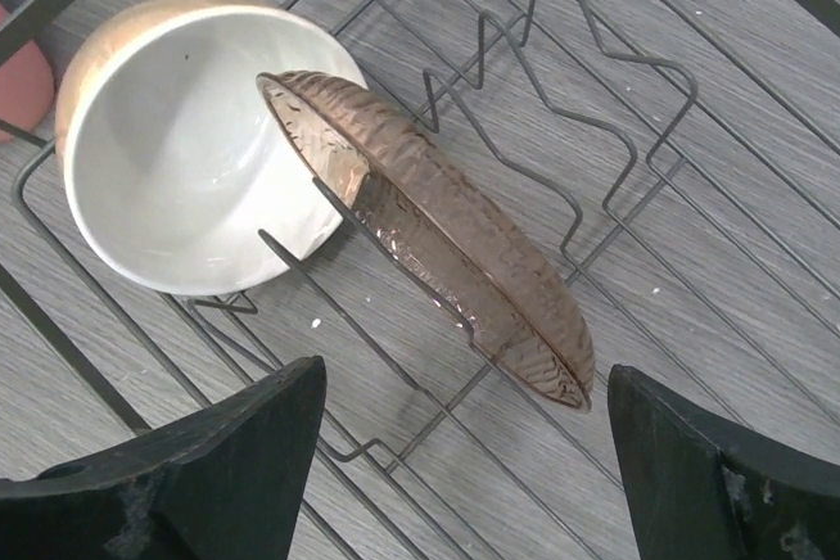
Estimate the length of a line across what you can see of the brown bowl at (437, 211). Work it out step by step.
Real span ≈ 11.6 cm
Edge pixels: (295, 72), (591, 386)
Span in the image = √((591 − 295)² + (386 − 72)²) = 432 px
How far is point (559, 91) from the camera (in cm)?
29.3
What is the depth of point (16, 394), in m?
0.284
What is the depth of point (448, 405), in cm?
27.7
